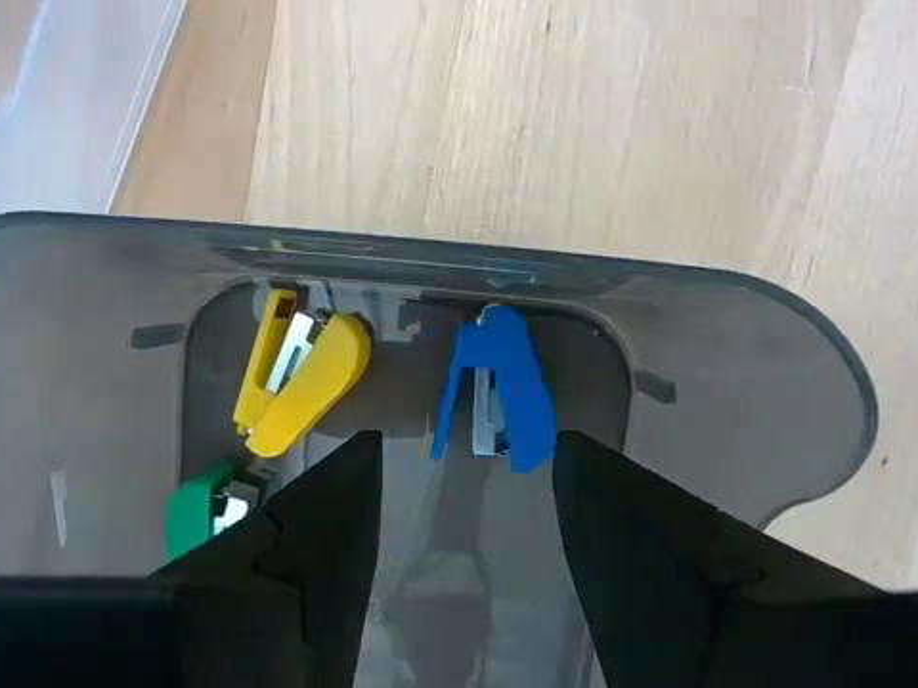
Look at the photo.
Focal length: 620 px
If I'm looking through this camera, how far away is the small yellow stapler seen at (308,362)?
6.2 inches
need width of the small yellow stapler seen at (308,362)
1.0 inches
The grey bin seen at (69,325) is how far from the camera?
6.8 inches
